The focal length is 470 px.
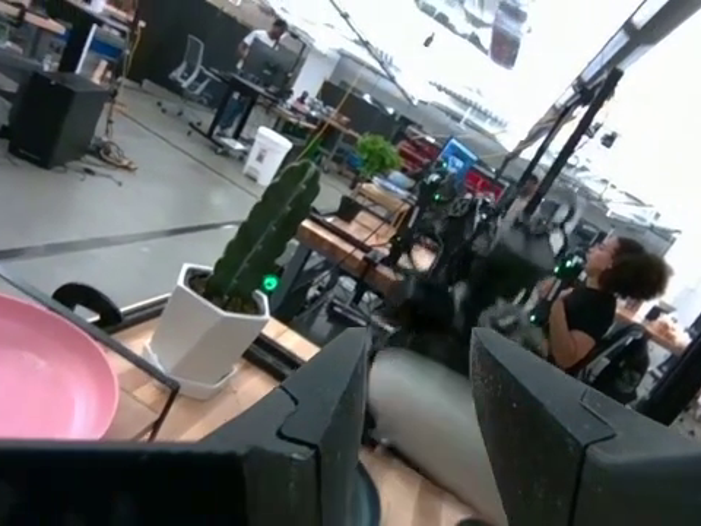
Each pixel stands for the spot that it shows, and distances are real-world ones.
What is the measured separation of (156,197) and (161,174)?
2.184 feet

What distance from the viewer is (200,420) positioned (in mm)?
645

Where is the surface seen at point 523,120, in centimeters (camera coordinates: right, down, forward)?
(184.1, -151.3, 491.3)

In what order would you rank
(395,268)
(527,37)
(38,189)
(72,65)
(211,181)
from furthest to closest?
(211,181)
(527,37)
(72,65)
(38,189)
(395,268)

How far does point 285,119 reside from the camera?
573.3 cm

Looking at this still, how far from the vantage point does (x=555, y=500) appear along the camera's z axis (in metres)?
0.065

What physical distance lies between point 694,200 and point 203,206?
185.54 inches

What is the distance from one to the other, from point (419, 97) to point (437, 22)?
2.530 ft

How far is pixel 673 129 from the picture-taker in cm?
440.4

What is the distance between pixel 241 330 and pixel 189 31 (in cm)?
604.5

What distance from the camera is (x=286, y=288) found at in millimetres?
2173

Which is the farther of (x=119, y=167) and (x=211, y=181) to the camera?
(x=211, y=181)

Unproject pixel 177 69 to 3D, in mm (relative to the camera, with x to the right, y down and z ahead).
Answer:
(-2079, -2337, 5848)

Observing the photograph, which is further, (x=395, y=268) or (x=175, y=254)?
(x=175, y=254)

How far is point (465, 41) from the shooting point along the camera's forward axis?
4901 millimetres

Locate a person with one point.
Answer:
(598, 298)

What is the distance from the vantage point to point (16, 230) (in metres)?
2.622

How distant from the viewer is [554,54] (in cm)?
449.0
